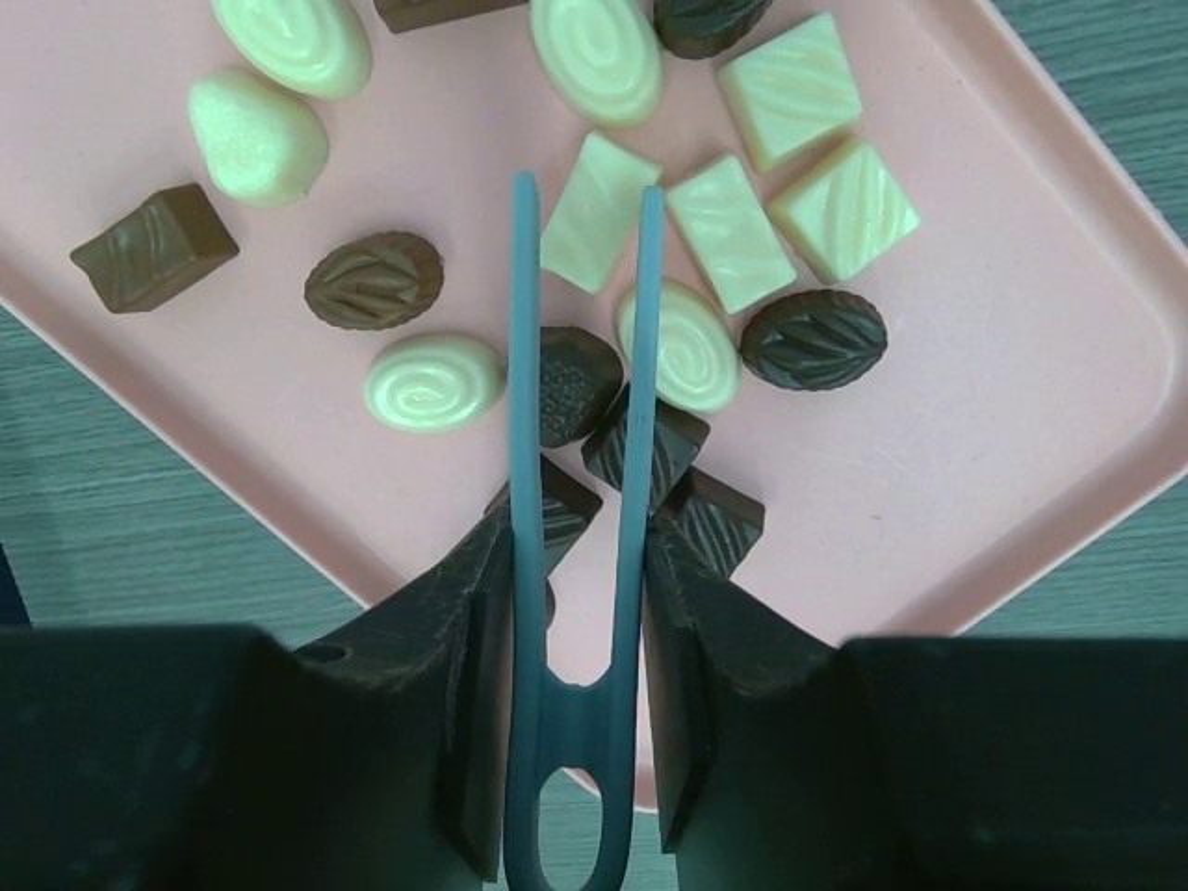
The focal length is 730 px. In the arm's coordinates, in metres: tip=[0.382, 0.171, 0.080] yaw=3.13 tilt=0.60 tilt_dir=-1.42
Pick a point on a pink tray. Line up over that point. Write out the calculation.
Pink tray: at (1021, 418)
Going straight down, the gripper lands at: (604, 466)
Offset right in the picture ≈ 0.110 m
Offset up in the picture ≈ 0.013 m
Picture right, in the arm's axes = (cos(yaw), sin(yaw)) = (cos(3.13), sin(3.13)) = (-1.000, 0.012)
Picture up, in the arm's axes = (-sin(yaw), cos(yaw)) = (-0.012, -1.000)
Move = offset right × picture right + offset up × picture up = 0.110 × (-1.000, 0.012) + 0.013 × (-0.012, -1.000) = (-0.110, -0.012) m
New position = tip + move = (0.382, 0.171) + (-0.110, -0.012) = (0.272, 0.159) m
Distance to move = √((-0.110)² + (-0.012)²) = 0.111 m
Already lined up (within 0.02 m)? 0.111 ≥ 0.02, so no
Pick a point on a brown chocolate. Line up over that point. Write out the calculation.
Brown chocolate: at (171, 242)
Going straight down, the gripper lands at: (604, 466)
Offset right in the picture ≈ -0.109 m
Offset up in the picture ≈ 0.057 m
Picture right, in the arm's axes = (cos(yaw), sin(yaw)) = (cos(3.13), sin(3.13)) = (-1.000, 0.012)
Picture up, in the arm's axes = (-sin(yaw), cos(yaw)) = (-0.012, -1.000)
Move = offset right × picture right + offset up × picture up = -0.109 × (-1.000, 0.012) + 0.057 × (-0.012, -1.000) = (0.108, -0.058) m
New position = tip + move = (0.382, 0.171) + (0.108, -0.058) = (0.490, 0.113) m
Distance to move = √(0.108² + (-0.058)²) = 0.123 m
Already lined up (within 0.02 m)? 0.123 ≥ 0.02, so no
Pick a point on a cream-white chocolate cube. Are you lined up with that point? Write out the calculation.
Cream-white chocolate cube: at (843, 214)
Going straight down, the gripper lands at: (604, 466)
Offset right in the picture ≈ 0.055 m
Offset up in the picture ≈ 0.064 m
Picture right, in the arm's axes = (cos(yaw), sin(yaw)) = (cos(3.13), sin(3.13)) = (-1.000, 0.012)
Picture up, in the arm's axes = (-sin(yaw), cos(yaw)) = (-0.012, -1.000)
Move = offset right × picture right + offset up × picture up = 0.055 × (-1.000, 0.012) + 0.064 × (-0.012, -1.000) = (-0.056, -0.063) m
New position = tip + move = (0.382, 0.171) + (-0.056, -0.063) = (0.326, 0.108) m
Distance to move = √((-0.056)² + (-0.063)²) = 0.084 m
Lined up (within 0.02 m)? 0.084 ≥ 0.02, so no
